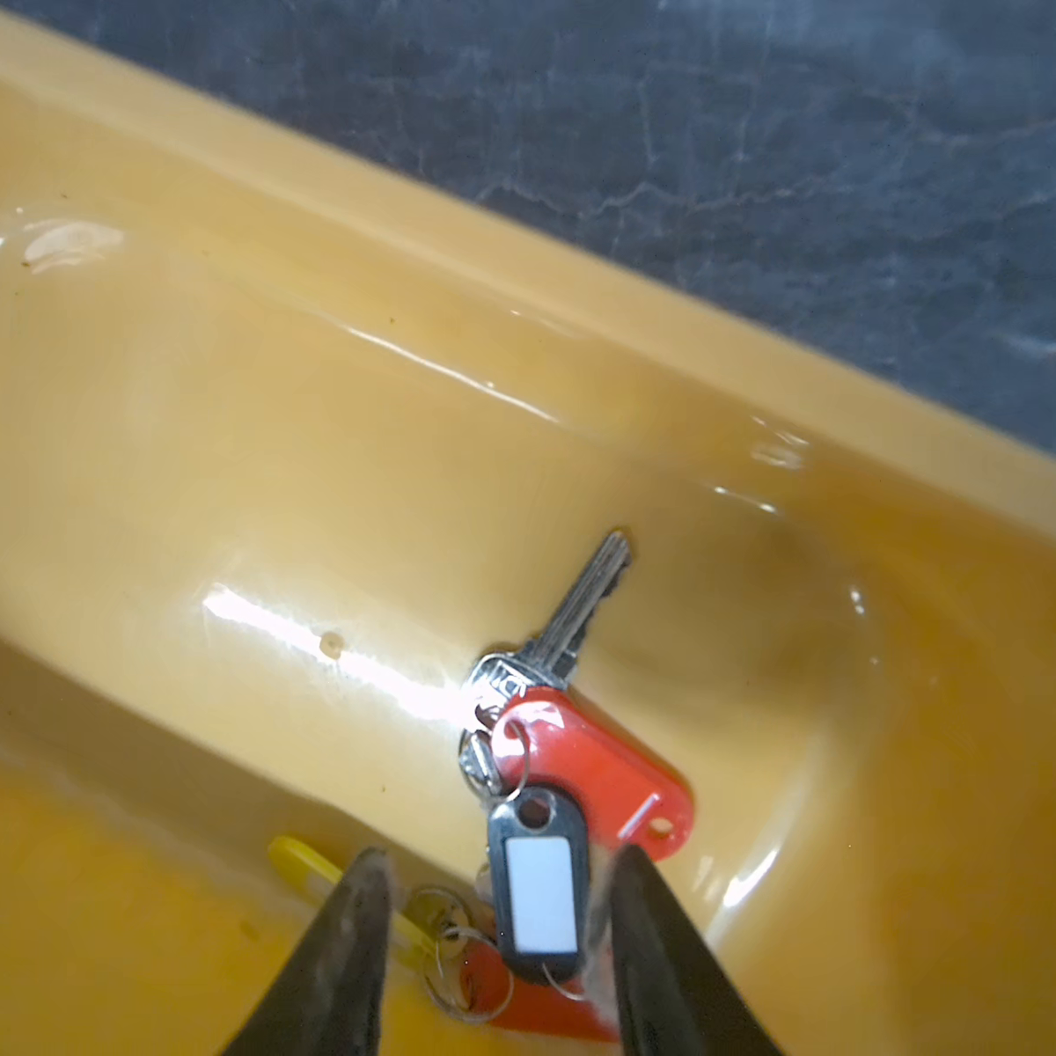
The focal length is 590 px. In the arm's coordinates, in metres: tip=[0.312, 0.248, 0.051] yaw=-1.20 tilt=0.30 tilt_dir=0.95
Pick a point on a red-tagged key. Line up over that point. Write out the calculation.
Red-tagged key: at (637, 804)
Where the gripper would land: (532, 737)
Error right in the picture ≈ 0.024 m
Error up in the picture ≈ -0.013 m
Picture right, in the arm's axes = (cos(yaw), sin(yaw)) = (cos(-1.20), sin(-1.20)) = (0.362, -0.932)
Picture up, in the arm's axes = (-sin(yaw), cos(yaw)) = (0.932, 0.362)
Move = error right · picture right + error up · picture up = 0.024 · (0.362, -0.932) + (-0.013) · (0.932, 0.362) = (-0.003, -0.027) m
New position = tip + move = (0.312, 0.248) + (-0.003, -0.027) = (0.309, 0.221) m
Length of the move = √((-0.003)² + (-0.027)²) = 0.027 m
Lined up before moving (within 0.02 m)? 0.027 ≥ 0.02, so no
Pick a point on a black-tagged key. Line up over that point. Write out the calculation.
Black-tagged key: at (538, 830)
Where the gripper would land: (532, 737)
Error right in the picture ≈ 0.002 m
Error up in the picture ≈ -0.019 m
Picture right, in the arm's axes = (cos(yaw), sin(yaw)) = (cos(-1.20), sin(-1.20)) = (0.362, -0.932)
Picture up, in the arm's axes = (-sin(yaw), cos(yaw)) = (0.932, 0.362)
Move = error right · picture right + error up · picture up = 0.002 · (0.362, -0.932) + (-0.019) · (0.932, 0.362) = (-0.017, -0.009) m
New position = tip + move = (0.312, 0.248) + (-0.017, -0.009) = (0.295, 0.239) m
Length of the move = √((-0.017)² + (-0.009)²) = 0.019 m
Lined up before moving (within 0.02 m)? 0.019 < 0.02, so yes
